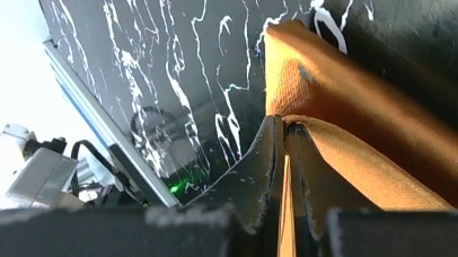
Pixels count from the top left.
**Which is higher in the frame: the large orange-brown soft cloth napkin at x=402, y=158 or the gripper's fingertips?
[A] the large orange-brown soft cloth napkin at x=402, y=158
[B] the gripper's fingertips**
[B]

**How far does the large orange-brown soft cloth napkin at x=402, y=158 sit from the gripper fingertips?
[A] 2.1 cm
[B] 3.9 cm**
[B]

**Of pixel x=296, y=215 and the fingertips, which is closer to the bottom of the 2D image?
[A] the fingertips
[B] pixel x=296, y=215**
[B]

